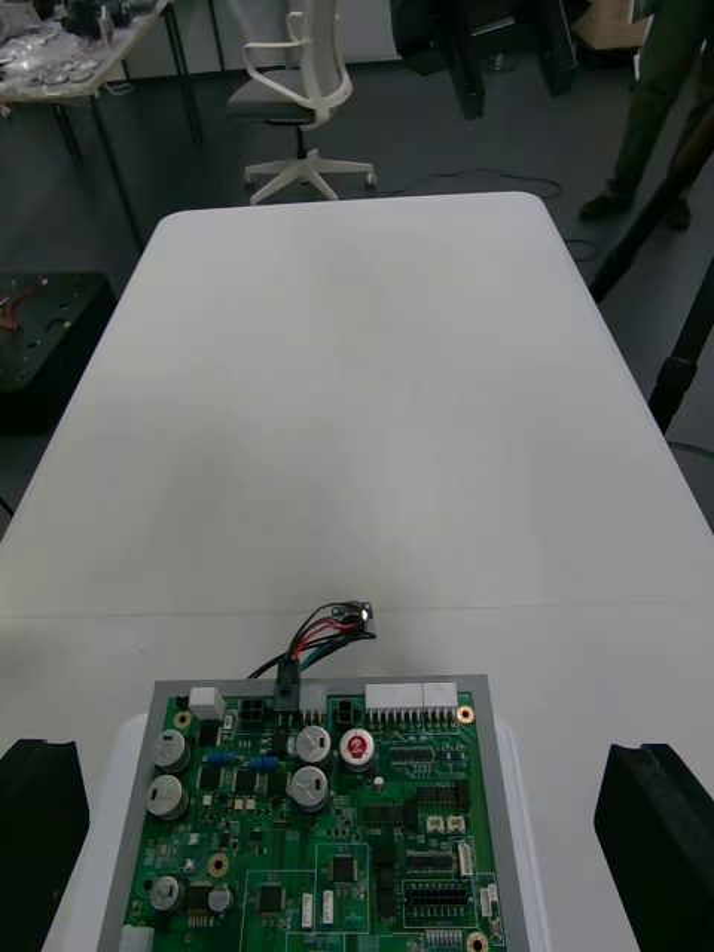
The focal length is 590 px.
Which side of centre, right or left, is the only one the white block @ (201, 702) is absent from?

right

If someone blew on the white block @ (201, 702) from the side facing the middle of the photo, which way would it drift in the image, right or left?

left

